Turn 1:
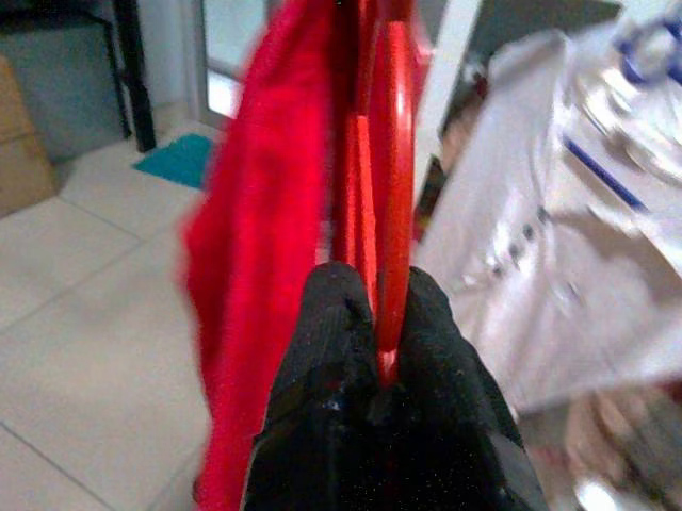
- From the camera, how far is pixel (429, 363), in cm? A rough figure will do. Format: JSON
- {"value_cm": 7}
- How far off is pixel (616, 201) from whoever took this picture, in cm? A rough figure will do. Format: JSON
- {"value_cm": 31}
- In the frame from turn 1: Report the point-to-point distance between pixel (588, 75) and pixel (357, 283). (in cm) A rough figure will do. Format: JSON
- {"value_cm": 36}
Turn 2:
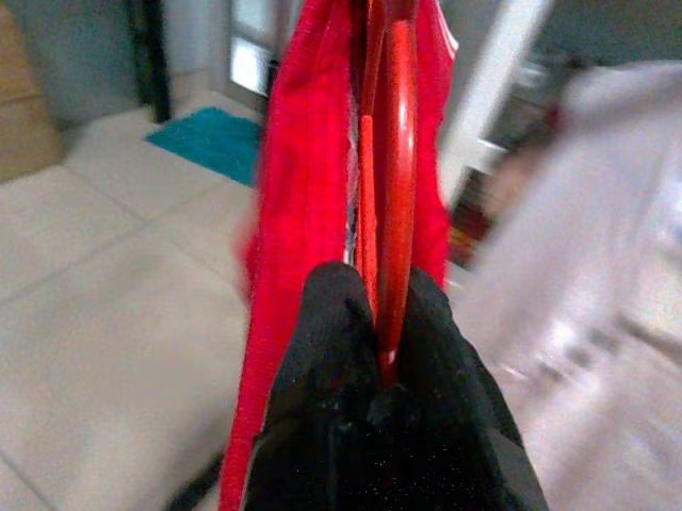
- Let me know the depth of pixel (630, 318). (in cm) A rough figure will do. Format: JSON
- {"value_cm": 28}
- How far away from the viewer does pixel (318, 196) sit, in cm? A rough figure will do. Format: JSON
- {"value_cm": 12}
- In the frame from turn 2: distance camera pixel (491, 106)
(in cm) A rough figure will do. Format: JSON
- {"value_cm": 75}
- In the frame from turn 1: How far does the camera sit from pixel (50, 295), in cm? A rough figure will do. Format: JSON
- {"value_cm": 99}
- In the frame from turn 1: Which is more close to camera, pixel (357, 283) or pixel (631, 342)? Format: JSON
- {"value": "pixel (357, 283)"}
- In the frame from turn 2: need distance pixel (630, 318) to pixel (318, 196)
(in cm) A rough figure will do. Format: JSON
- {"value_cm": 25}
